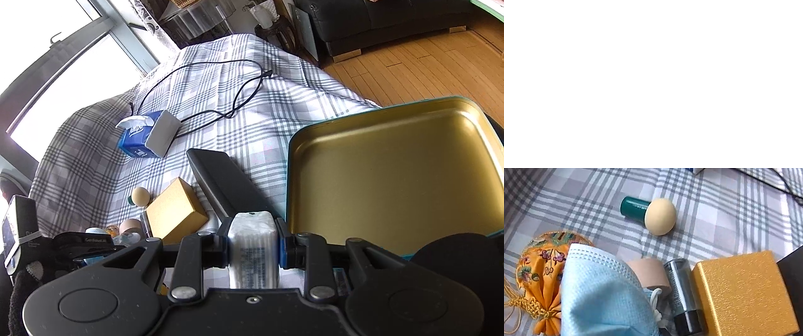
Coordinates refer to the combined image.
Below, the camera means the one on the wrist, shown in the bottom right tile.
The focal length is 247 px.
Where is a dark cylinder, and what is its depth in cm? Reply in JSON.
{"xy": [683, 298], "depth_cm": 20.8}
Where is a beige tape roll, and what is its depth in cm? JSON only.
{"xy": [650, 273], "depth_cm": 19.3}
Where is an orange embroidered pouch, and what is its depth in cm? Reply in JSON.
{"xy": [543, 281], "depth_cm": 19.7}
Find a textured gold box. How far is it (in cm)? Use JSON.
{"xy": [743, 301], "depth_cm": 19.3}
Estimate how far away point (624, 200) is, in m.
0.255
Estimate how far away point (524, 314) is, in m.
0.224
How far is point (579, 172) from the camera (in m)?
0.305
